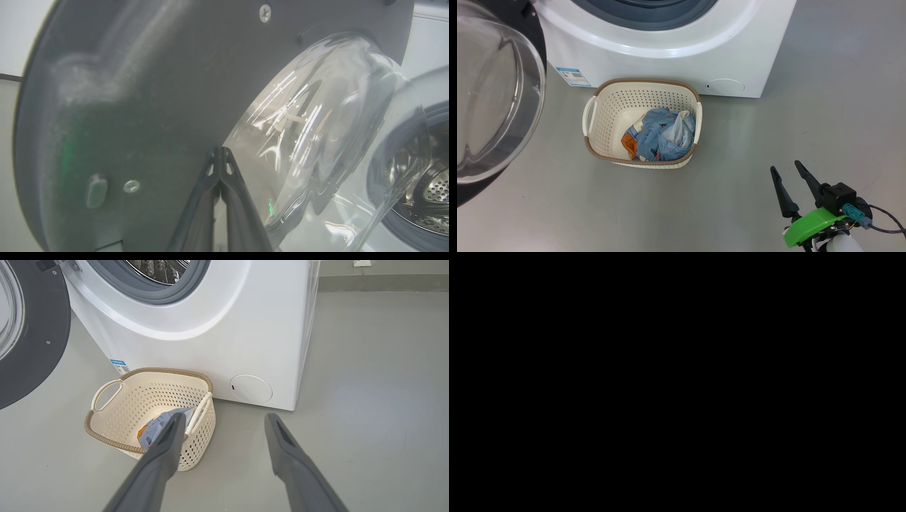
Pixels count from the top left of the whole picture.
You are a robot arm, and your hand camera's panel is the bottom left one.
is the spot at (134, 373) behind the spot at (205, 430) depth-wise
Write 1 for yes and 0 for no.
1
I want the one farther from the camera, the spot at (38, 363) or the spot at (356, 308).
The spot at (356, 308).
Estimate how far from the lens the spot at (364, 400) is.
Approx. 49.1 centimeters.
